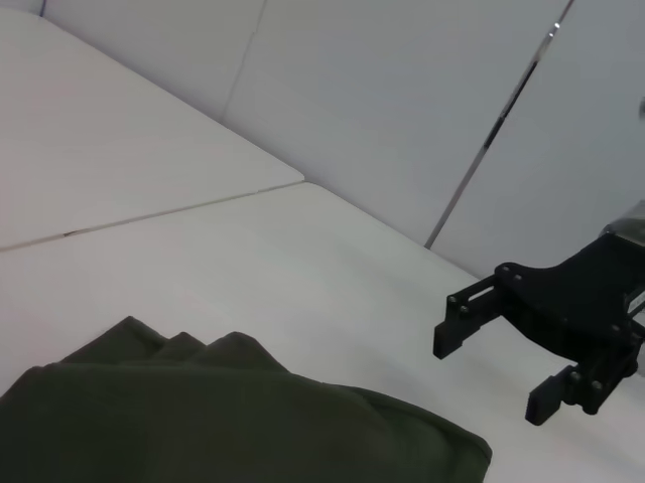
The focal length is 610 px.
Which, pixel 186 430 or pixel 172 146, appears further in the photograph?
pixel 172 146

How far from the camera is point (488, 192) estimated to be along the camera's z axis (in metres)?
0.824

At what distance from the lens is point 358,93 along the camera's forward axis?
871 millimetres

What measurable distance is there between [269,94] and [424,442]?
2.103 feet

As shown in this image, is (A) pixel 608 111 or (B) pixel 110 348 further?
(A) pixel 608 111

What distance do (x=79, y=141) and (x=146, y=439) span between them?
0.422 meters

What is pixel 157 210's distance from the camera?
0.596 metres

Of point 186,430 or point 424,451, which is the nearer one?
point 186,430

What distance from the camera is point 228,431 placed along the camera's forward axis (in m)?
0.368

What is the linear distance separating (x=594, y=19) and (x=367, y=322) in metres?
0.471

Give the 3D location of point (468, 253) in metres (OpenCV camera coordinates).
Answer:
(0.210, 0.011, 0.849)

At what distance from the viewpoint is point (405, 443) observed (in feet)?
1.342

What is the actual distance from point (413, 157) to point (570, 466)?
46.7 cm

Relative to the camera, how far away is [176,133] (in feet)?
2.699

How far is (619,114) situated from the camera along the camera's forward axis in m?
0.745

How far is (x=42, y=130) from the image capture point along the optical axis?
0.643m

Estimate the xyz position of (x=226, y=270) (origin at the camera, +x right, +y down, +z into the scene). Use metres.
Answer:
(-0.080, 0.022, 0.551)
